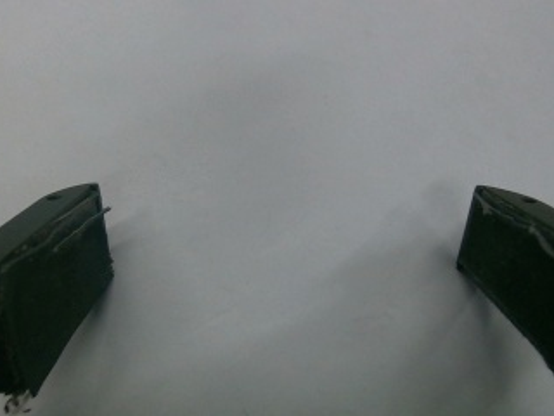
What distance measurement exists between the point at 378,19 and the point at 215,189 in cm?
8.9

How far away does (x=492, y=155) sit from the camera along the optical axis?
4.56 inches

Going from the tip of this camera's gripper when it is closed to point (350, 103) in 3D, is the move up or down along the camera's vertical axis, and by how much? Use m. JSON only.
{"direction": "up", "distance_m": 0.035}

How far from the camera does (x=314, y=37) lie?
0.132m

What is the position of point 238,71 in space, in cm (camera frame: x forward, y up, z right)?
(12.4, 4.5, -1.3)

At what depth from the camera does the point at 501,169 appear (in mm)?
114

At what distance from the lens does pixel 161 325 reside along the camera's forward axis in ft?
0.295

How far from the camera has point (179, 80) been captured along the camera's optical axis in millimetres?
120

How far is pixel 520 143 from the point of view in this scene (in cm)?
11.8

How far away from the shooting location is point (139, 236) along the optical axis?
0.099m

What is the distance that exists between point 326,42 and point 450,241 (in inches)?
3.08

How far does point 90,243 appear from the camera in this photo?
77mm

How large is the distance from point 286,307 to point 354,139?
0.055 meters

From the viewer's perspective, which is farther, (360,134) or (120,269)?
(360,134)

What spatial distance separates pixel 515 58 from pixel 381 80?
0.050 meters

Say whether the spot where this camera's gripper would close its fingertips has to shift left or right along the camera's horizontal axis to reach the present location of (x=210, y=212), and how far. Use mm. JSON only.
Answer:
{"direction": "left", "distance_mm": 23}

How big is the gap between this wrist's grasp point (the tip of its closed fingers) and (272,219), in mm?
11

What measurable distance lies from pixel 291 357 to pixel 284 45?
0.328ft

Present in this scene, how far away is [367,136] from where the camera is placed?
4.57 inches

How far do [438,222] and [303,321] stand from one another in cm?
4.7

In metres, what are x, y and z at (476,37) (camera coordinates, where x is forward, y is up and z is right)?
(0.137, 0.061, 0.071)

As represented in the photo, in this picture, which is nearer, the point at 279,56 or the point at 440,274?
the point at 440,274

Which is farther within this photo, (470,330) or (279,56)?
(279,56)

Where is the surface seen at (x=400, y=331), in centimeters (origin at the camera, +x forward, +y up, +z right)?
(9.3, -3.0, 3.0)

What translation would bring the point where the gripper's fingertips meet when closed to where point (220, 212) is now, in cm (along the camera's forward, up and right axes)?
(-0.9, 0.1, -2.0)
